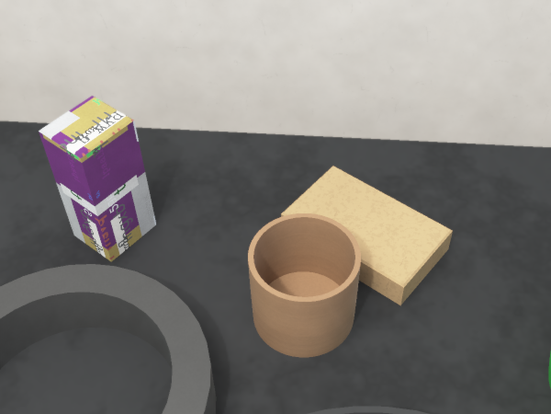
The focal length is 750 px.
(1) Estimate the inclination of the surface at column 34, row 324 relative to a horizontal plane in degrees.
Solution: 90
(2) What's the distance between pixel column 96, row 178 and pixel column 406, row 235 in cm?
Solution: 12.7
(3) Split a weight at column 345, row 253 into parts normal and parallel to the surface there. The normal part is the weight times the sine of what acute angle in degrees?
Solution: 0
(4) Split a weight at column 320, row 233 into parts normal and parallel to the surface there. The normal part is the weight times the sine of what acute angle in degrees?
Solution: 0
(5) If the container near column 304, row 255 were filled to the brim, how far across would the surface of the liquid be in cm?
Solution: 3.8
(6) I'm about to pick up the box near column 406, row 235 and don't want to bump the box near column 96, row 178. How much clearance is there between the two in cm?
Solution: 5.6
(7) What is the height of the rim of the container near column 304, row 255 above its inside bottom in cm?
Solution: 3.4
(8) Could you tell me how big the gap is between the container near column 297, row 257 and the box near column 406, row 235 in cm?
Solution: 0.7
